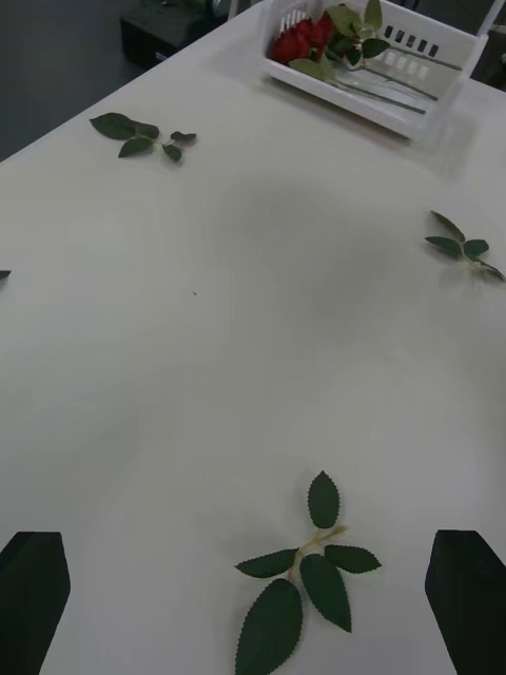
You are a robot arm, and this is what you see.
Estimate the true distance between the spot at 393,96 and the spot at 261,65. 26.9 centimetres.
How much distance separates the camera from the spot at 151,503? 34.6 centimetres.
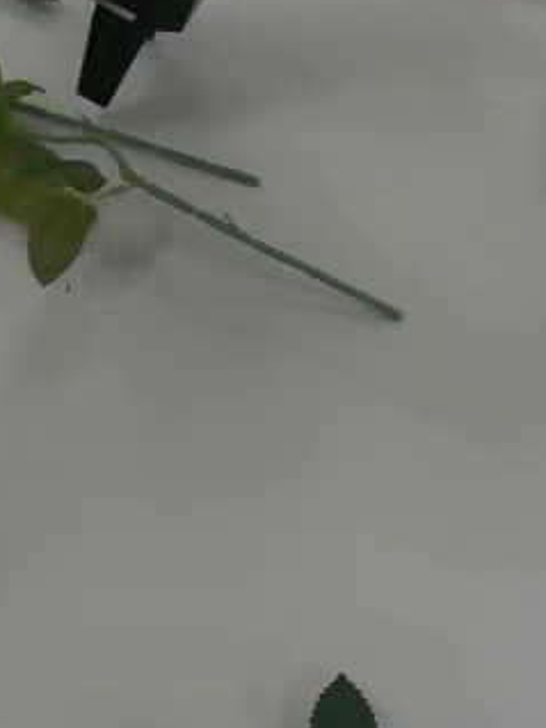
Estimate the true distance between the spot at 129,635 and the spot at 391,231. 29.6 centimetres.
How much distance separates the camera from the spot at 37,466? 40.6 centimetres.
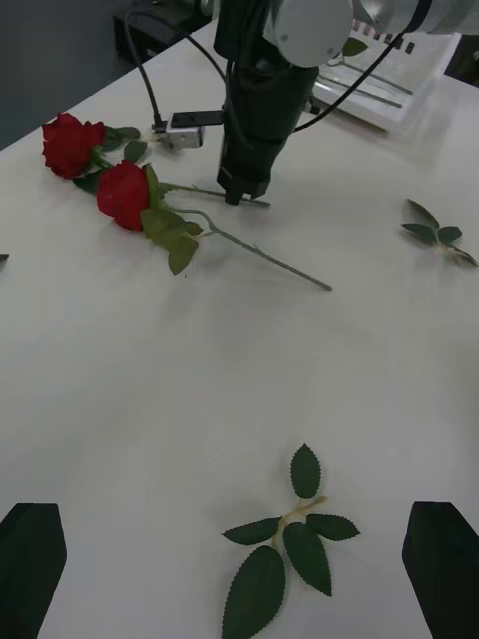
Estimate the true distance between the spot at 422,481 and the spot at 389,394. 9.2 centimetres.
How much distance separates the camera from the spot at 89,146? 49.6 centimetres.
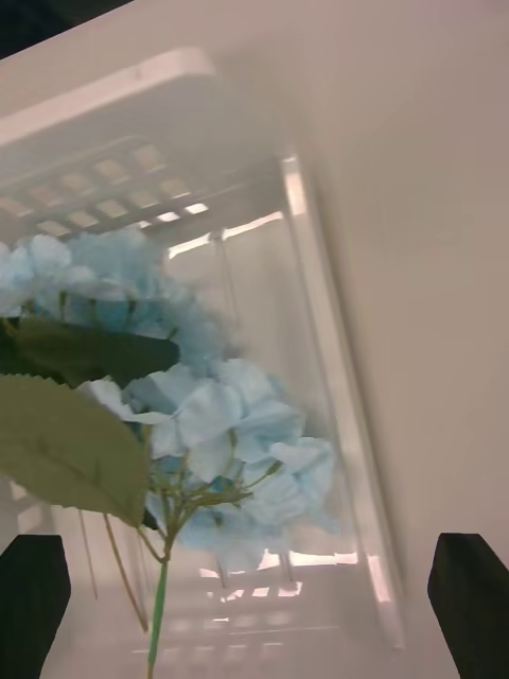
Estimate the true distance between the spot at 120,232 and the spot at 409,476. 24.9 centimetres.
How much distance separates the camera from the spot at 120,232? 25.4 centimetres.
